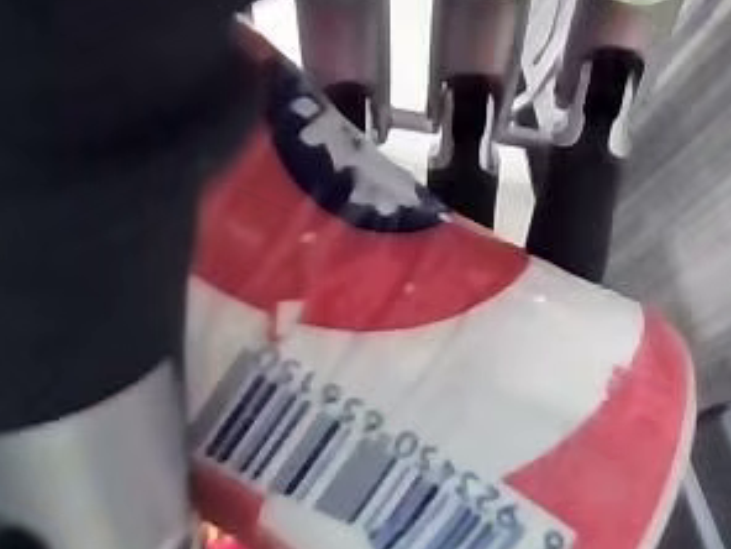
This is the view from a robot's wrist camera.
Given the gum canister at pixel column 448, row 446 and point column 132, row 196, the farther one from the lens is the gum canister at pixel column 448, row 446.
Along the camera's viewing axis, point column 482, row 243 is 9.9 cm out.
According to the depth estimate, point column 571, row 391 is 9.0 cm from the camera.
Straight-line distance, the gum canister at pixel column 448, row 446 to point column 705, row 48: 95.0 cm.
